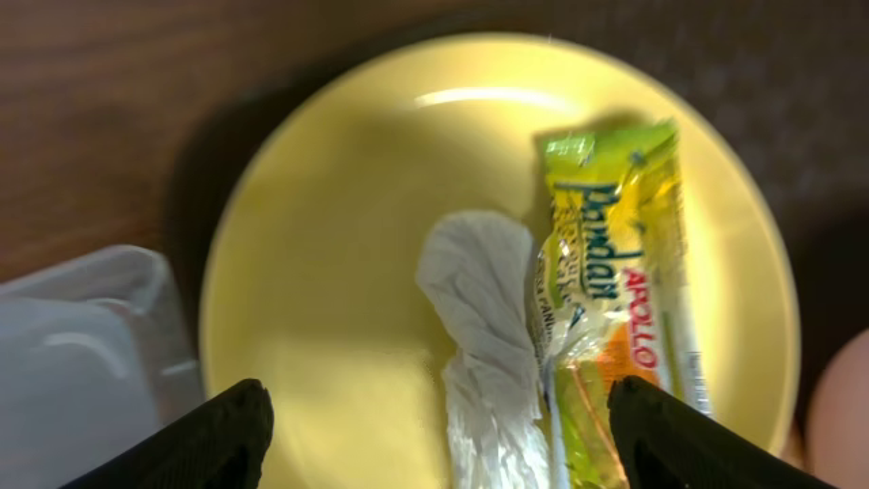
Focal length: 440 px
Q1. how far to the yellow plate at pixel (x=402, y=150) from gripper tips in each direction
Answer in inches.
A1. Left: 0.5 inches, up: 1.3 inches and forward: 3.6 inches.

